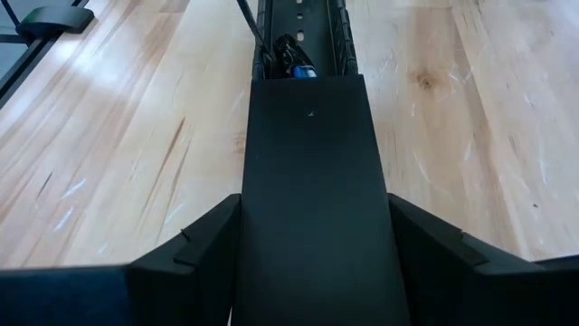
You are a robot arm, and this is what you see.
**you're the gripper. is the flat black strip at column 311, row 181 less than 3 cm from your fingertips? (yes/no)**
Yes.

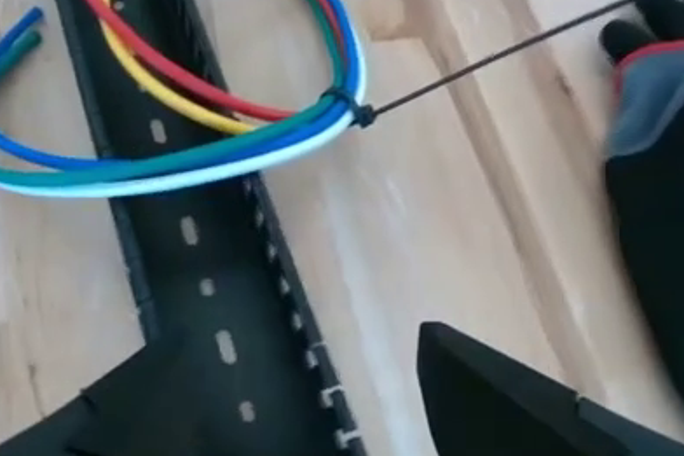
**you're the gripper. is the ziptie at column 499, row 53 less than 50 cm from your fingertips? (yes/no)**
Yes.

